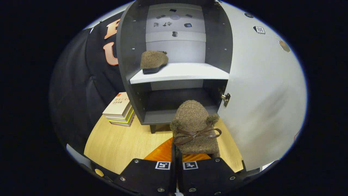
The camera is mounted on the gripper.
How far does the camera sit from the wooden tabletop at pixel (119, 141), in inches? 13.8
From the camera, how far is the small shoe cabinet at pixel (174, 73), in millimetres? 248
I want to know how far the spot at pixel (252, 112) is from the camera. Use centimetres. 16.5
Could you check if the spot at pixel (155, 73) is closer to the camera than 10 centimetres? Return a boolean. false
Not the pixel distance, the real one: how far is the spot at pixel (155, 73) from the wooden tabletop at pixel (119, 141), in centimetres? 42.1
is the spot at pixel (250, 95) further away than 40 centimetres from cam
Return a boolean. false
